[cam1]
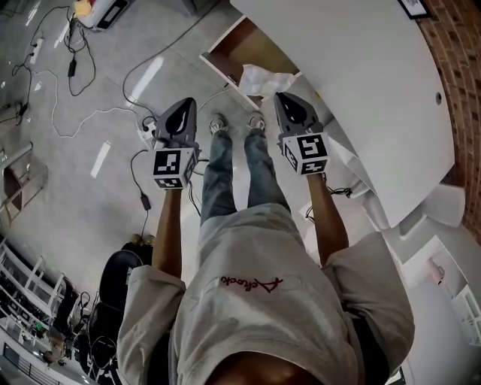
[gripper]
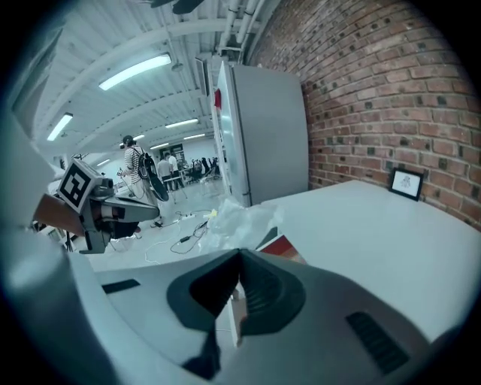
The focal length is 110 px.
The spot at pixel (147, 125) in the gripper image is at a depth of 9.8 ft.
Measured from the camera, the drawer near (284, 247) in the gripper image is 1.4 ft away.
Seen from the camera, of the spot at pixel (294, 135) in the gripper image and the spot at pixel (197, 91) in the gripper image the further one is the spot at pixel (197, 91) in the gripper image.
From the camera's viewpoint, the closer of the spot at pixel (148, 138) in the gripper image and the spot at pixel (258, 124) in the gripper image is the spot at pixel (258, 124) in the gripper image.
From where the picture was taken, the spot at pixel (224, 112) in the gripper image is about 2.2 ft away.
